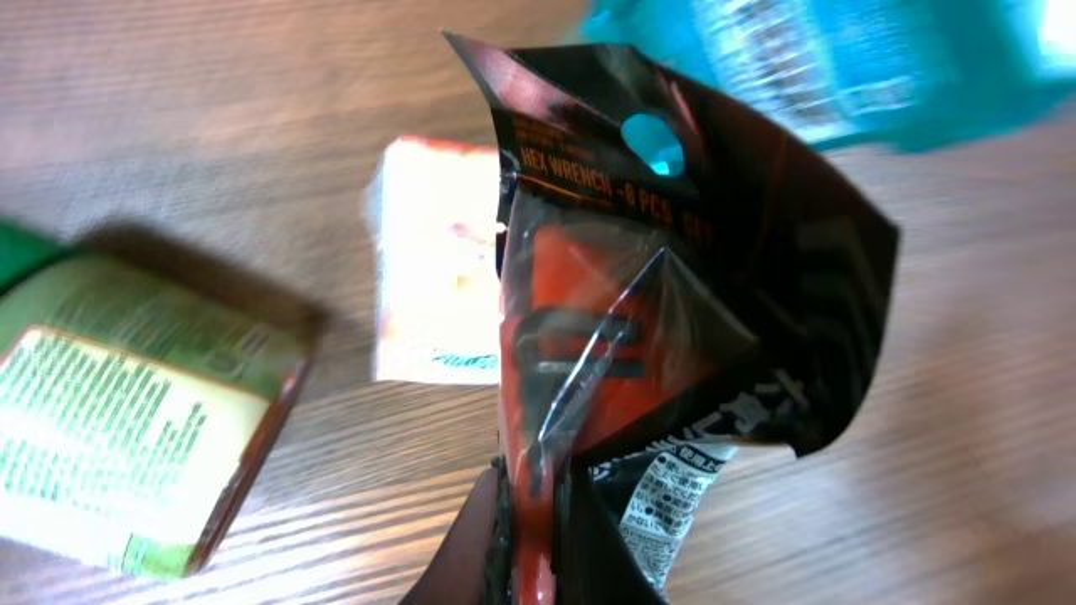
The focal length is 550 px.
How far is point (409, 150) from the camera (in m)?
0.177
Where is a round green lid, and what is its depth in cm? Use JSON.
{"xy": [27, 251], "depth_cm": 12.4}
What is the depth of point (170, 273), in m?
0.172
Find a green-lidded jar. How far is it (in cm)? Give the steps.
Location: (152, 378)
Opposite edges: (65, 554), (158, 278)
Size in pixels = √((158 - 65)² + (554 - 278)²) = 291 px
True size ≈ 6.6 cm
Distance = focal length · true size / size in pixels = 550 · 6.6 / 291 = 12.5 cm
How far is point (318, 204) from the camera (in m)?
0.181
